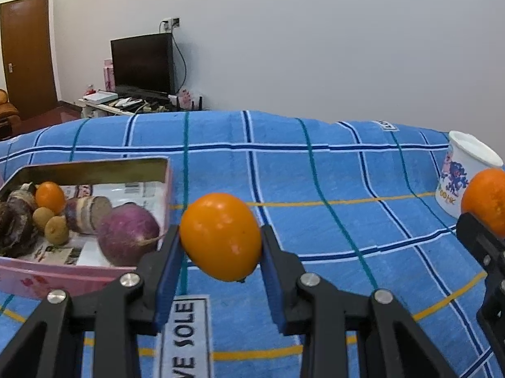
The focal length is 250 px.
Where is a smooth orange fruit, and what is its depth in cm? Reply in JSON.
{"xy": [219, 228], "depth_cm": 9.9}
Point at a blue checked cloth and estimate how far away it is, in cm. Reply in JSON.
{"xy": [294, 167], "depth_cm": 29.9}
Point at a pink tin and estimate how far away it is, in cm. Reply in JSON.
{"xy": [23, 278], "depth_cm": 13.2}
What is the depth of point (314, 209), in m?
0.259
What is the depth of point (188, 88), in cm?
172.8
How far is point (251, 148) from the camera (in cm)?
30.8
